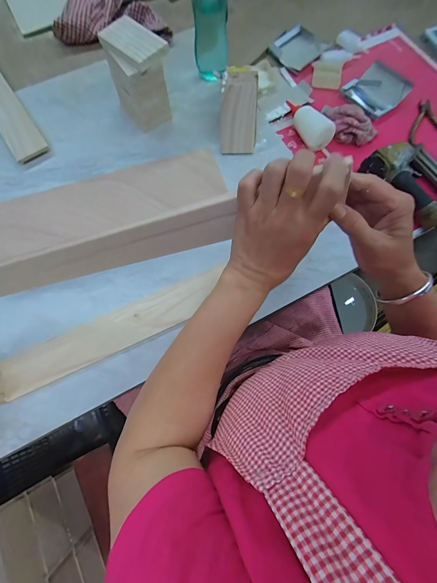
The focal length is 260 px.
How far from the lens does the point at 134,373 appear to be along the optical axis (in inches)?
17.94

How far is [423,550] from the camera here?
112 mm

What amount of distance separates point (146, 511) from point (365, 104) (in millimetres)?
888

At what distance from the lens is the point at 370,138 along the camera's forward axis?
62.1cm

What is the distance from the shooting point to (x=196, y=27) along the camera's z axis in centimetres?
59.6

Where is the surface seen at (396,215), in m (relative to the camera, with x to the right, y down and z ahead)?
(0.181, -0.077, 0.264)

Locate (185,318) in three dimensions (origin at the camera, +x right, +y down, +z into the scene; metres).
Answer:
(-0.061, 0.049, 0.478)

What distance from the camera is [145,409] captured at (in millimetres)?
239

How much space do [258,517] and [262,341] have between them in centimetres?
43.0

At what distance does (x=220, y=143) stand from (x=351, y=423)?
601 millimetres

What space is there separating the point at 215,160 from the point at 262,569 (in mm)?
646

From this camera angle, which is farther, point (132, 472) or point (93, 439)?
point (93, 439)

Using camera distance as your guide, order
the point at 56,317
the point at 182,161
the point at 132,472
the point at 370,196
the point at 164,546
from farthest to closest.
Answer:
the point at 182,161 > the point at 56,317 > the point at 370,196 > the point at 132,472 > the point at 164,546

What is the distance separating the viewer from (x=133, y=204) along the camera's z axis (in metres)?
0.563

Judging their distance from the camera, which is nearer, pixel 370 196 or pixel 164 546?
pixel 164 546

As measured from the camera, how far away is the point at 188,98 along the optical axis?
25.21 inches

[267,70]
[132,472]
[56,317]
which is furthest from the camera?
[267,70]

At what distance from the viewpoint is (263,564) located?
12.4 cm

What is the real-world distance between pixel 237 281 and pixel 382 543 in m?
0.210

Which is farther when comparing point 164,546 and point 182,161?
point 182,161

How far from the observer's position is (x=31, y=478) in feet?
2.858

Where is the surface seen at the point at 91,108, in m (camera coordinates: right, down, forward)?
(-0.312, -0.452, 0.642)

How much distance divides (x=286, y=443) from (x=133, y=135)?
0.697m
